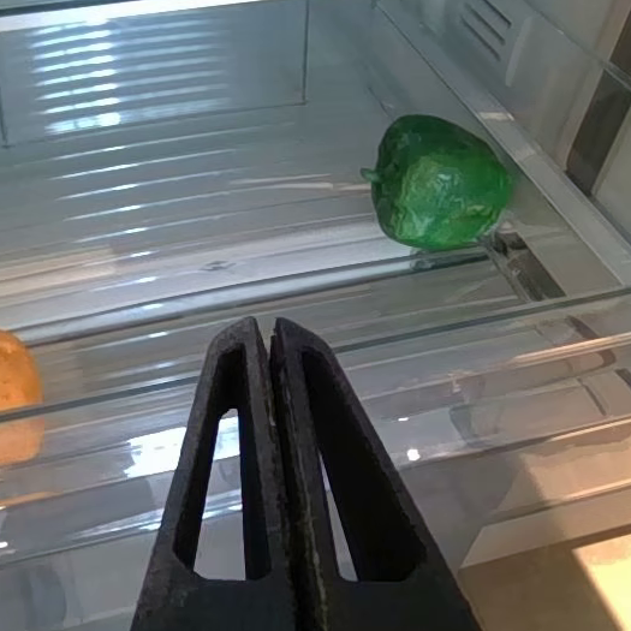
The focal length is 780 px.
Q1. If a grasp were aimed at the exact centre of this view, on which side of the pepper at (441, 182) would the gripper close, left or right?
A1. left

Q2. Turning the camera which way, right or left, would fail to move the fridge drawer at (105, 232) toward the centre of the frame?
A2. right

